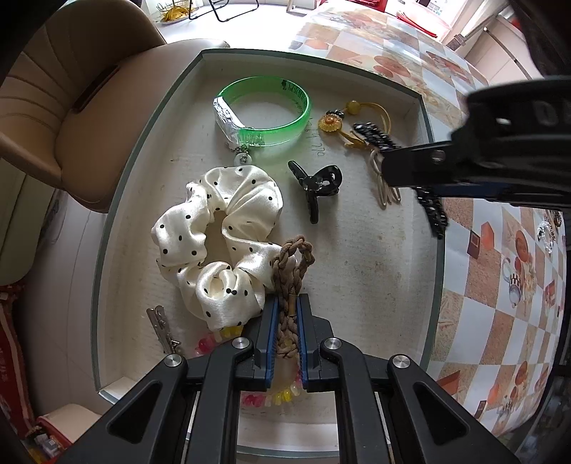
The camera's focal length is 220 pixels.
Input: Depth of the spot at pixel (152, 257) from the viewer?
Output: 13.1cm.
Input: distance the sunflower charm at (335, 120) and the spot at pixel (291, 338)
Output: 15.9cm.
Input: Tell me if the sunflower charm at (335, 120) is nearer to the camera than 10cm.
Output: Nope.
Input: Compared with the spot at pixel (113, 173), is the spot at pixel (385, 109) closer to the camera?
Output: Yep.
